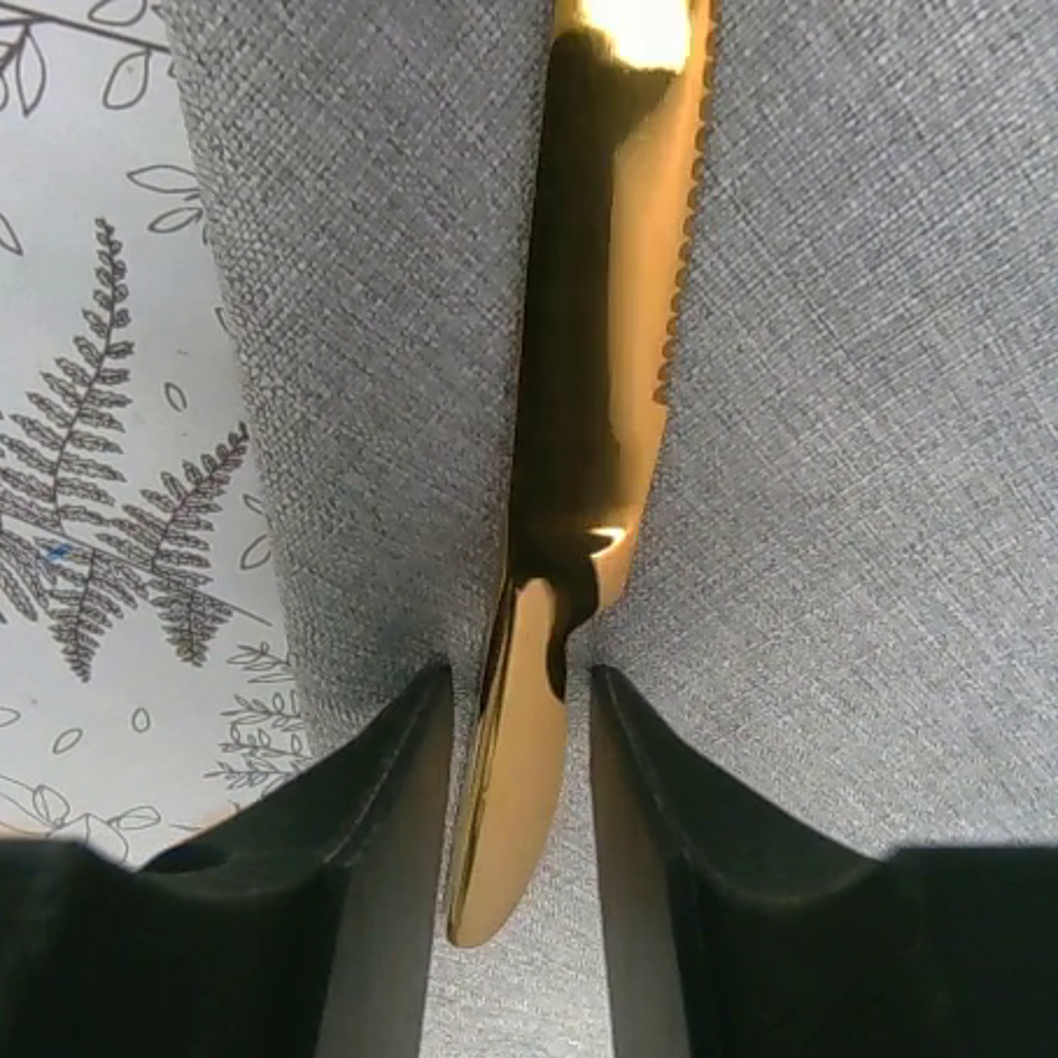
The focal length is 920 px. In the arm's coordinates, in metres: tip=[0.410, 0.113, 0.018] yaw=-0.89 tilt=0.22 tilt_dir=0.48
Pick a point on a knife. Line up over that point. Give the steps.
Knife: pixel (628, 59)
Going straight down, the gripper lands at: (519, 687)
Gap right in the image: about 0.012 m
Gap up in the image: about 0.091 m
Image right, in the arm's axes = (cos(yaw), sin(yaw)) = (cos(-0.89), sin(-0.89)) = (0.629, -0.777)
Image up, in the arm's axes = (-sin(yaw), cos(yaw)) = (0.777, 0.629)
Move = gap right * image right + gap up * image up = 0.012 * (0.629, -0.777) + 0.091 * (0.777, 0.629) = (0.078, 0.048) m
Target = tip + move = (0.410, 0.113) + (0.078, 0.048) = (0.488, 0.161) m
Distance to move = sqrt(0.078^2 + 0.048^2) = 0.092 m
Lined up before the move (within 0.02 m)? 0.092 >= 0.02, so no
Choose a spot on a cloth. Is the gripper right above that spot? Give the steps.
Cloth: pixel (954, 581)
Going straight down, the gripper lands at: (519, 687)
Gap right in the image: about 0.067 m
Gap up in the image: about 0.019 m
Image right, in the arm's axes = (cos(yaw), sin(yaw)) = (cos(-0.89), sin(-0.89)) = (0.629, -0.777)
Image up, in the arm's axes = (-sin(yaw), cos(yaw)) = (0.777, 0.629)
Move = gap right * image right + gap up * image up = 0.067 * (0.629, -0.777) + 0.019 * (0.777, 0.629) = (0.057, -0.040) m
Target = tip + move = (0.410, 0.113) + (0.057, -0.040) = (0.467, 0.073) m
Distance to move = sqrt(0.057^2 + (-0.040)^2) = 0.070 m
Lined up (within 0.02 m)? 0.070 >= 0.02, so no
